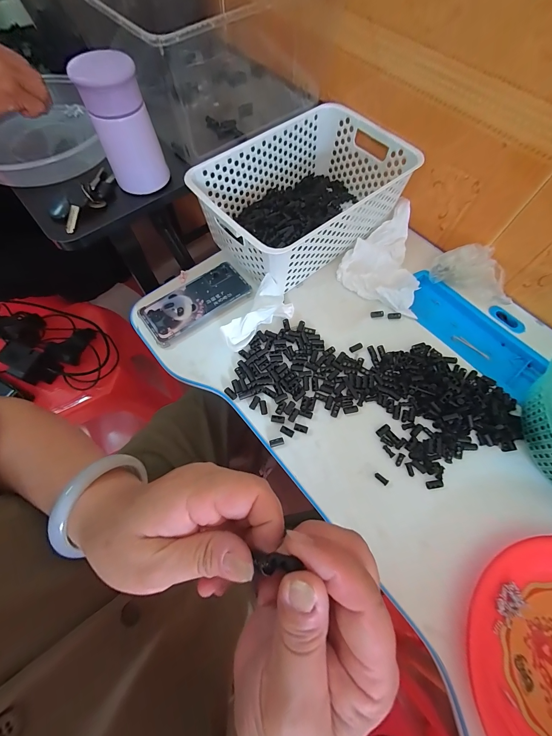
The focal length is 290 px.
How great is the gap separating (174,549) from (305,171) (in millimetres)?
638

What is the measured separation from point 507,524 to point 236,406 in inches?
13.70

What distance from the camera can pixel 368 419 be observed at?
1.268ft

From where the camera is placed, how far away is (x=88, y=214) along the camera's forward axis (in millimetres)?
396

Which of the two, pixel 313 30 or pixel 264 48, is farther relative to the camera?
pixel 264 48

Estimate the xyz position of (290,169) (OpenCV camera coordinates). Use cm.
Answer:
(2.7, -36.9, 54.1)

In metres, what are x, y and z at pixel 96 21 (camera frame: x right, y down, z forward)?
(-0.355, -0.686, 0.576)

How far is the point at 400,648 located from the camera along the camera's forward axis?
68.8 centimetres

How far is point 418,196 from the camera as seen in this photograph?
0.496 meters

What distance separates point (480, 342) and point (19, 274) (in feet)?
3.197

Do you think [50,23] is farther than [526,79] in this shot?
Yes

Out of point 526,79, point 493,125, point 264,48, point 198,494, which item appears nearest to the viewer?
point 198,494

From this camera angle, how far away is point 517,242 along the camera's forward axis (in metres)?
0.430

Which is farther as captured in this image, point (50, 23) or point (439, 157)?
point (50, 23)

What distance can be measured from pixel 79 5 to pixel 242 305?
685mm

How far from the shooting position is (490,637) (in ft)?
0.973

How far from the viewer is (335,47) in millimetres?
449

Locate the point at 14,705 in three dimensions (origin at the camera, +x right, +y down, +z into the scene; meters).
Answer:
(-0.128, 0.165, 0.142)

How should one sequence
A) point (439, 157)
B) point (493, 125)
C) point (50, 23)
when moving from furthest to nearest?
point (50, 23) > point (439, 157) > point (493, 125)

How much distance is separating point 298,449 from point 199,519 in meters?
0.233

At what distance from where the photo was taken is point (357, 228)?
46.5 cm

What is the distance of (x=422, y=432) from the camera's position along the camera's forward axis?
14.94 inches

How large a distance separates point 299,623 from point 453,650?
0.303m
